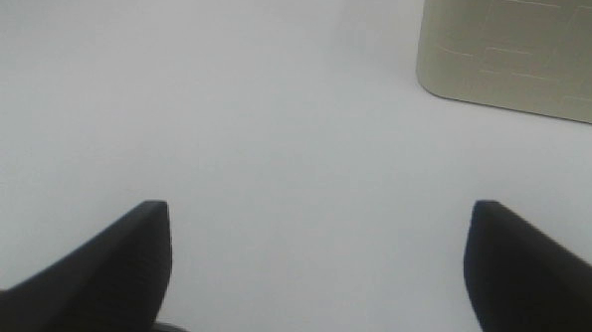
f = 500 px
| the beige bin seen at <527, 36> sideways distance from gripper | 0.169 m to the right |
| remaining stroke from the fingertips to the beige bin seen at <527, 36> | 0.281 m |
